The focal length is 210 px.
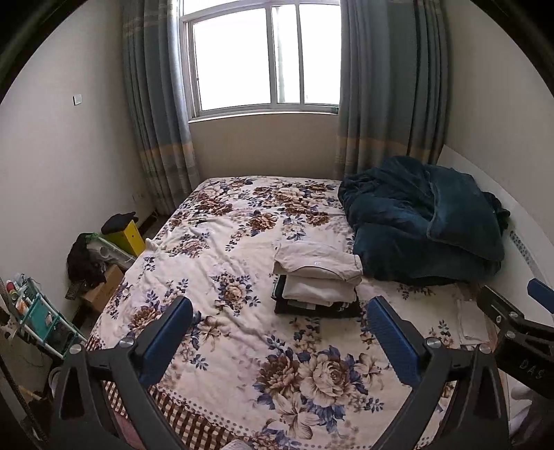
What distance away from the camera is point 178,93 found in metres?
1.520

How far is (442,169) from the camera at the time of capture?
37.87 inches

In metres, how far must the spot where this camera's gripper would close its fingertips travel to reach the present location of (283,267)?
0.696

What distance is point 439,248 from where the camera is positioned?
29.75 inches

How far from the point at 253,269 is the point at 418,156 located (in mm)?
1677

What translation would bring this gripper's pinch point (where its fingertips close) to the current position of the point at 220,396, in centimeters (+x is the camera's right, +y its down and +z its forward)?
(-20.9, 55.1, 44.9)

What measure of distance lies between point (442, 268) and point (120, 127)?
114.99 inches

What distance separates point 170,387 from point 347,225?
125.9cm

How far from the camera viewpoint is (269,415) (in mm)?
527

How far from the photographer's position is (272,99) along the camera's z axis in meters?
1.704

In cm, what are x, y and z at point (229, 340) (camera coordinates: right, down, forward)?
(-19.7, 42.7, 76.0)

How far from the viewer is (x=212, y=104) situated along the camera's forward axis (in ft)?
6.136

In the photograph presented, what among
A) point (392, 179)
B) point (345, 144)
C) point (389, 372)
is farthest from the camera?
point (345, 144)

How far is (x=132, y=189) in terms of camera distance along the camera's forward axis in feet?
6.619

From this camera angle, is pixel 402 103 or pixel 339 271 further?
pixel 402 103

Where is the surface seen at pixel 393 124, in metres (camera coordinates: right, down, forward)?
(0.953, -0.905, 1.402)

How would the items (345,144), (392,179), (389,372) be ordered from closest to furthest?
(389,372) < (392,179) < (345,144)

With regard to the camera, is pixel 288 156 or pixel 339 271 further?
pixel 288 156

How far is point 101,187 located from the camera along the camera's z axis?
1535 millimetres

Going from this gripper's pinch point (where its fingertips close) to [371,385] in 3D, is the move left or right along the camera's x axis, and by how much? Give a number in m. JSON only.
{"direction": "right", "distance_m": 0.346}

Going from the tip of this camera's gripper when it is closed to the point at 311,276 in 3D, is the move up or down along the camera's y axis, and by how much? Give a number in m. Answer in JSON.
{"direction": "down", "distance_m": 0.132}

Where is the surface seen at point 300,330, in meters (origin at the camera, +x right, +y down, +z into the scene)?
(0.091, 0.393, 0.797)

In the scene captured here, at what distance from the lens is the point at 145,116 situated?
1.637 meters

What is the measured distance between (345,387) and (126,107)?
2.926 meters

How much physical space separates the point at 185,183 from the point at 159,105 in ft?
3.029

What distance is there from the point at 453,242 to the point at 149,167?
2.743 meters

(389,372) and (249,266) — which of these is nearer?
(389,372)
